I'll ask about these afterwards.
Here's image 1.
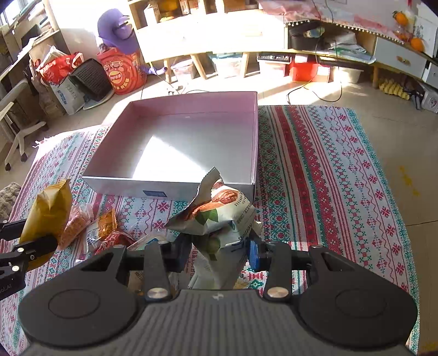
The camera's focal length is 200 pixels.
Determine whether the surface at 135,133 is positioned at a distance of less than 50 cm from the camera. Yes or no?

yes

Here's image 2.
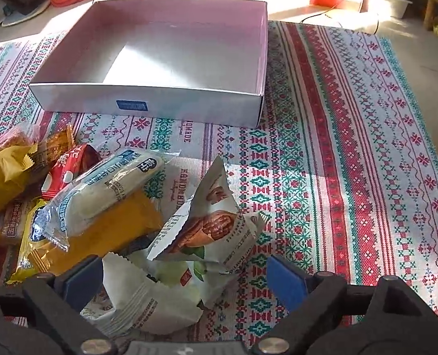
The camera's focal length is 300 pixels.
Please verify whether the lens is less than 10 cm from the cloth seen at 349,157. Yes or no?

no

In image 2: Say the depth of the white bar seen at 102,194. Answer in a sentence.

From the lens, the white bar seen at 102,194 is about 19.8 cm away.

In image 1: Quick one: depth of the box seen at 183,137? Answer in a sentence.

The distance from the camera to the box seen at 183,137 is 33.2 cm.

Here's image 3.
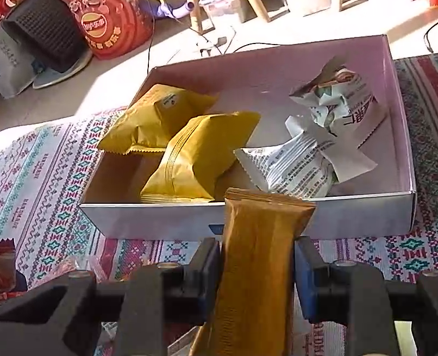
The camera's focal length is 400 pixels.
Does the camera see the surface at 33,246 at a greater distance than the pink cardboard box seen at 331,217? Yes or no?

yes

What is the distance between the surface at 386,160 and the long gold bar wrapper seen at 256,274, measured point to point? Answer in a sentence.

The 3D distance between the surface at 386,160 and the long gold bar wrapper seen at 256,274 comes to 21.4 cm.

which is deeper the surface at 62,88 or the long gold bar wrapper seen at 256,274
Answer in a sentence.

Of the surface at 62,88 and the long gold bar wrapper seen at 256,274, the one sitting further away is the surface at 62,88.

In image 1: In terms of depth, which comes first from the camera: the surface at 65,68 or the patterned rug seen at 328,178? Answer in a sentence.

Measured from the camera, the closer of the surface at 65,68 and the patterned rug seen at 328,178 is the patterned rug seen at 328,178.

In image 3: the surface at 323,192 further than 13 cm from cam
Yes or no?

yes

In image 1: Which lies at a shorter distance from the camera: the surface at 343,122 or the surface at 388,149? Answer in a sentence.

Of the surface at 343,122 and the surface at 388,149, the one in front from the camera's view is the surface at 343,122.

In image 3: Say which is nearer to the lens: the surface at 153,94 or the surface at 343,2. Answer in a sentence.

Comparing how far the surface at 153,94 and the surface at 343,2 are from the camera, the nearer is the surface at 153,94.

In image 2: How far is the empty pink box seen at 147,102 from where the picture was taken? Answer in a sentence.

The empty pink box seen at 147,102 has a depth from the camera of 27.2 cm.

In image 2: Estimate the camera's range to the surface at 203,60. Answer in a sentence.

The distance from the camera to the surface at 203,60 is 34.5 cm.

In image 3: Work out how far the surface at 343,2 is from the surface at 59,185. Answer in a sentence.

The surface at 343,2 and the surface at 59,185 sit about 102.2 cm from each other.

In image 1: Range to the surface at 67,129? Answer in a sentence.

The distance between the camera and the surface at 67,129 comes out to 108.1 cm.

